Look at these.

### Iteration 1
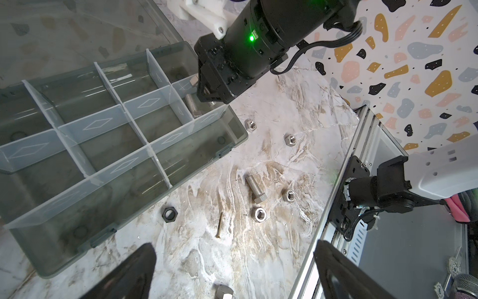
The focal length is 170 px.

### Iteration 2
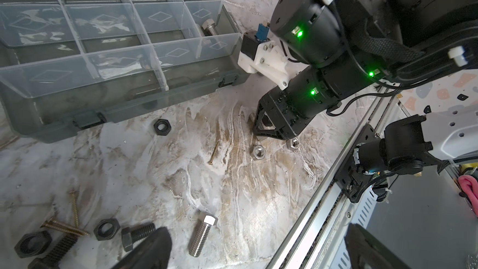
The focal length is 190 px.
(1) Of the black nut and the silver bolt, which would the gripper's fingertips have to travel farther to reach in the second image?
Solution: black nut
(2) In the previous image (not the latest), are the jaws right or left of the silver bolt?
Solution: left
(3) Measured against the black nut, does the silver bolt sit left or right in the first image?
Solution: right
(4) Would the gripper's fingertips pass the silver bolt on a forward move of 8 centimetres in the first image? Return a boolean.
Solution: false
